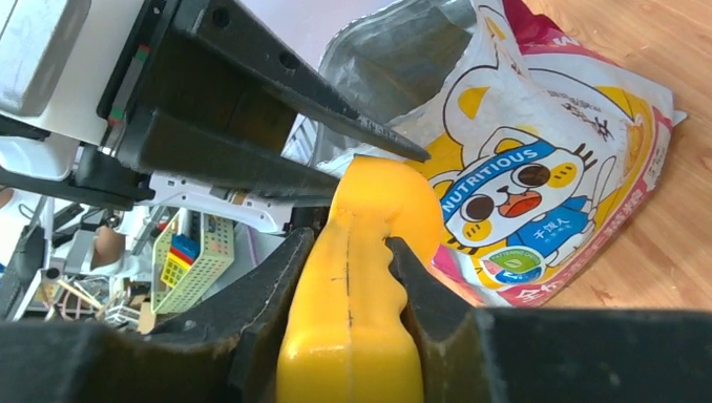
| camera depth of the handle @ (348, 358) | 7.0 cm |
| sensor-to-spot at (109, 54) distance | 16.4 cm |
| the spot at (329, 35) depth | 83.4 cm |
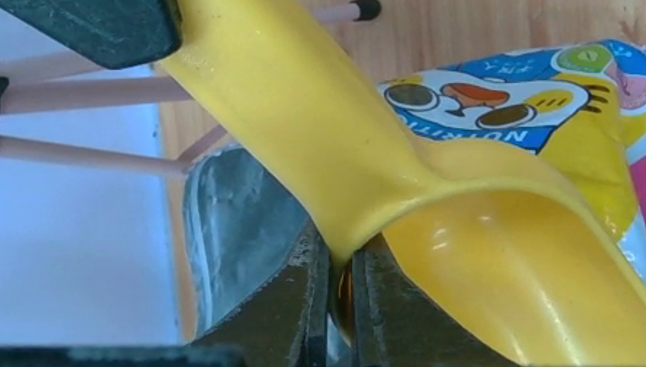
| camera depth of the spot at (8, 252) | 61.5 cm |
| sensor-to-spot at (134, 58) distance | 9.1 cm |
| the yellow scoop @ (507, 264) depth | 14.7 cm |
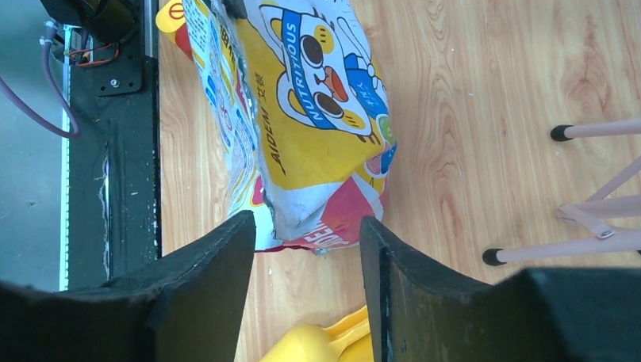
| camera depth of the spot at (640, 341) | 3.0 cm |
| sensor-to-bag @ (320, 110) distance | 22.1 cm |
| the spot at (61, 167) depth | 45.1 cm |
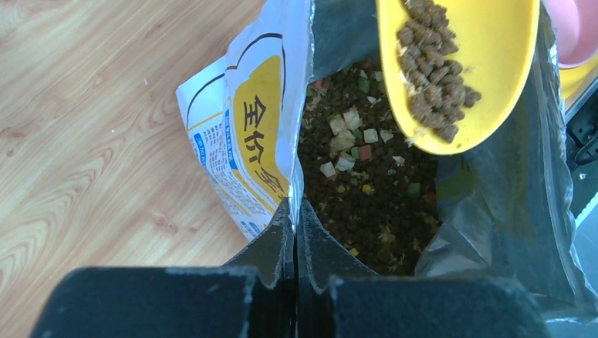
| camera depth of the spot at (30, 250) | 35.2 cm |
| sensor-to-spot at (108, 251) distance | 36.6 cm |
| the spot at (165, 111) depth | 36.9 cm |
